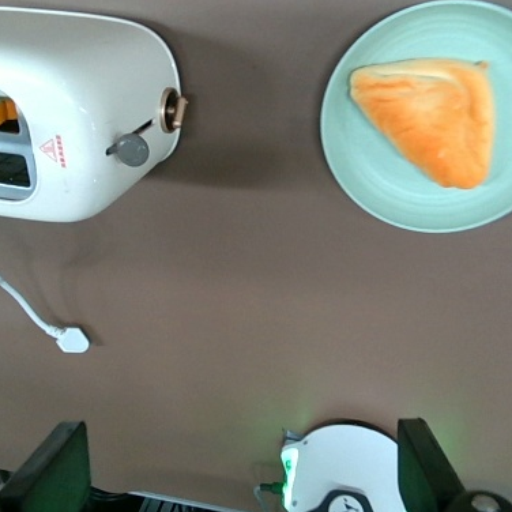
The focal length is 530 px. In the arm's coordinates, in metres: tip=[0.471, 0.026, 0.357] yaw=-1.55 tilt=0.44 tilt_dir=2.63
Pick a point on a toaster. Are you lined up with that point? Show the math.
Toaster: at (45, 86)
Going straight down, the gripper lands at: (360, 107)
Offset right in the picture: about -0.195 m
Offset up in the picture: about 0.044 m
Picture right, in the arm's axes = (cos(yaw), sin(yaw)) = (cos(-1.55), sin(-1.55)) = (0.021, -1.000)
Picture up, in the arm's axes = (-sin(yaw), cos(yaw)) = (1.000, 0.021)
Move = offset right * picture right + offset up * picture up = -0.195 * (0.021, -1.000) + 0.044 * (1.000, 0.021) = (0.040, 0.196) m
Target = tip + move = (0.471, 0.026) + (0.040, 0.196) = (0.511, 0.222) m
Length of the move = sqrt(0.040^2 + 0.196^2) = 0.200 m
Lined up (within 0.02 m)? 0.200 >= 0.02, so no
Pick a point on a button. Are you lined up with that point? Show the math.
Button: at (128, 151)
Going straight down, the gripper lands at: (360, 107)
Offset right in the picture: about -0.151 m
Offset up in the picture: about -0.005 m
Picture right, in the arm's axes = (cos(yaw), sin(yaw)) = (cos(-1.55), sin(-1.55)) = (0.021, -1.000)
Picture up, in the arm's axes = (-sin(yaw), cos(yaw)) = (1.000, 0.021)
Move = offset right * picture right + offset up * picture up = -0.151 * (0.021, -1.000) + (-0.005) * (1.000, 0.021) = (-0.008, 0.151) m
Target = tip + move = (0.471, 0.026) + (-0.008, 0.151) = (0.463, 0.177) m
Length of the move = sqrt((-0.008)^2 + 0.151^2) = 0.151 m
Lined up (within 0.02 m)? 0.151 >= 0.02, so no
